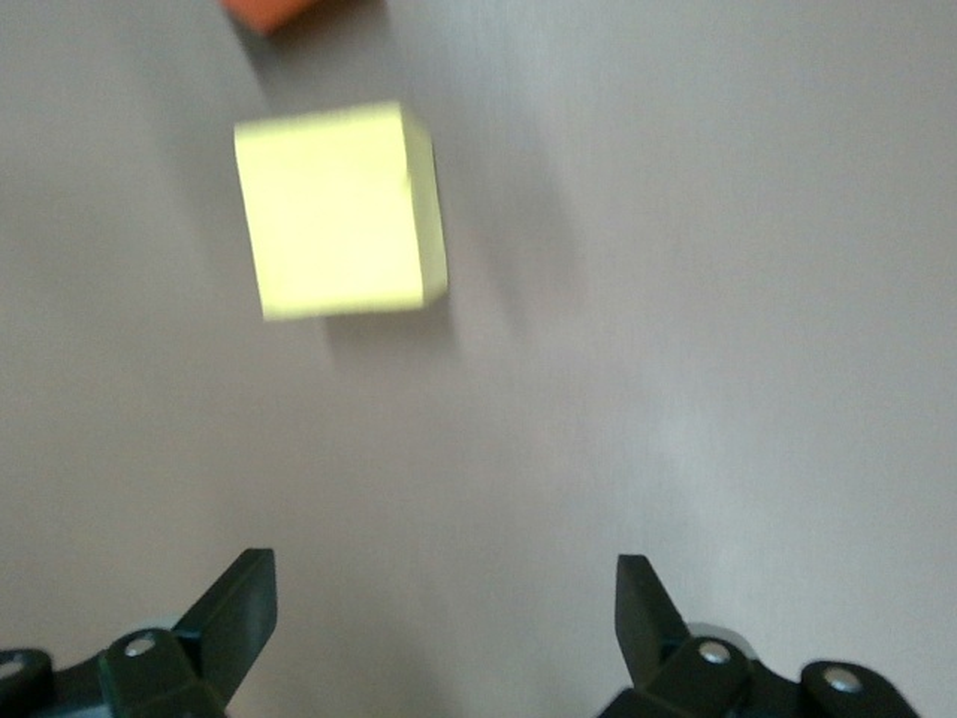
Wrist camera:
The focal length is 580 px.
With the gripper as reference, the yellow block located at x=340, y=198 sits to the left.
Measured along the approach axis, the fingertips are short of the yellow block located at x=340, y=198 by 41 millimeters.
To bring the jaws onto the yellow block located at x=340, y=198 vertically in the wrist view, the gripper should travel 116 millimeters up.
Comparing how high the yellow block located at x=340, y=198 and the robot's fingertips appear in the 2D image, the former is higher.
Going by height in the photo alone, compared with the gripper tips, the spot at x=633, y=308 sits higher.
